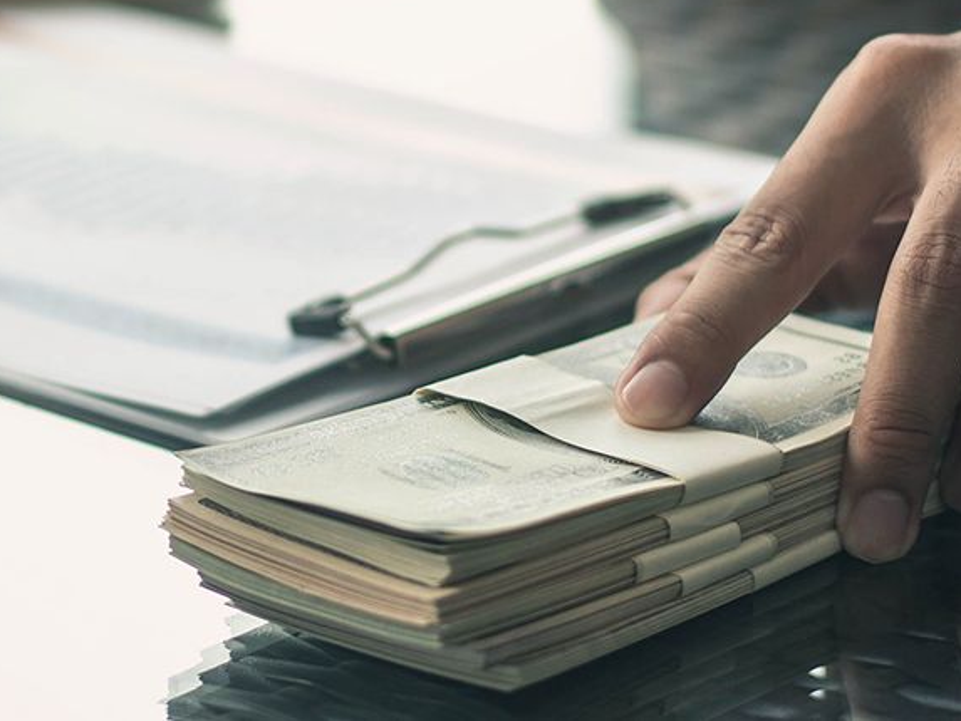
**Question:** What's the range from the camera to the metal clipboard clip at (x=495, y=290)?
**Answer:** 28.8 in

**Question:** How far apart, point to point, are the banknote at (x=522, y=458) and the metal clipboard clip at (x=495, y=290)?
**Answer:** 5.7 in

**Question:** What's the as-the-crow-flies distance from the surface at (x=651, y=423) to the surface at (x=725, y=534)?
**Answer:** 1.1 in

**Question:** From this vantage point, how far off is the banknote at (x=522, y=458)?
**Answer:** 23.2 in

